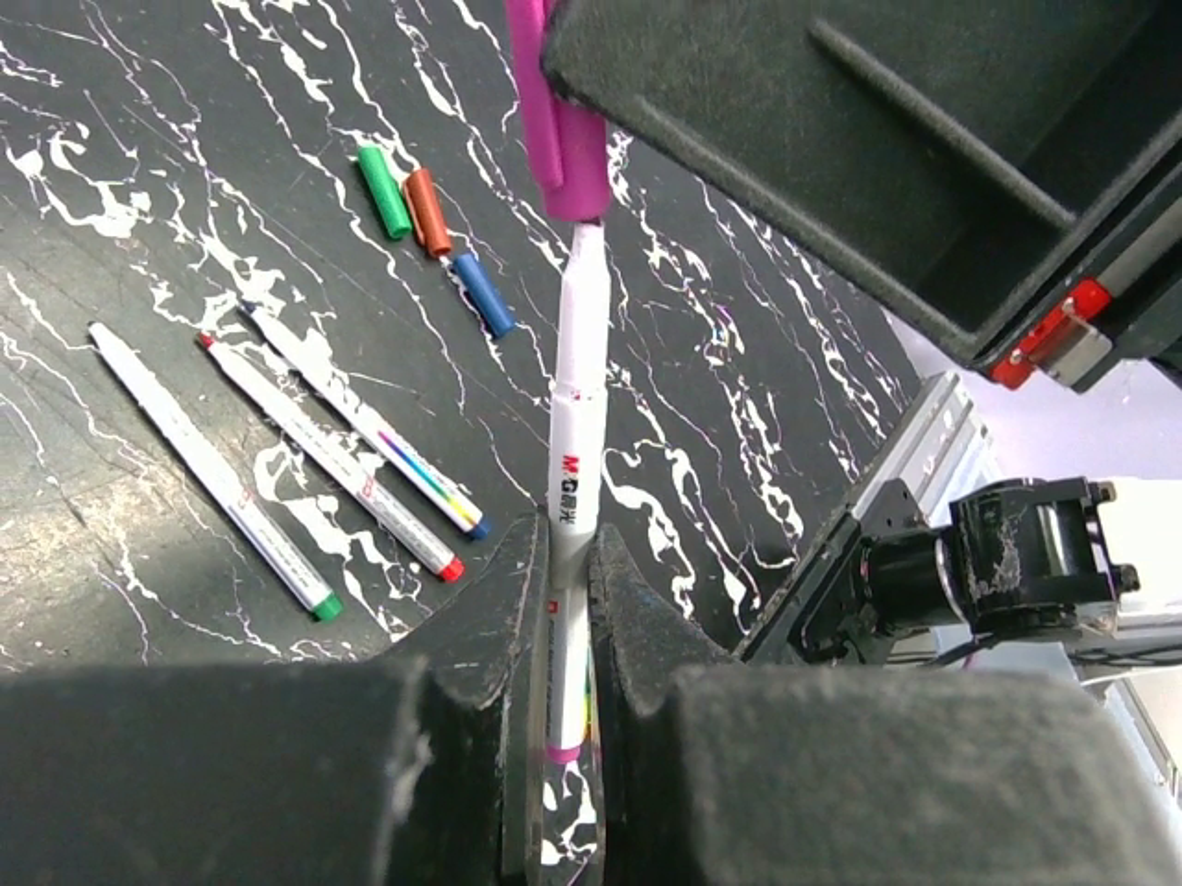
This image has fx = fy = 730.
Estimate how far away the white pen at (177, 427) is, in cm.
24.8
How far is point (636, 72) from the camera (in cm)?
9.4
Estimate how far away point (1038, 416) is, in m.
0.658
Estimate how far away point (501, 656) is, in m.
0.082
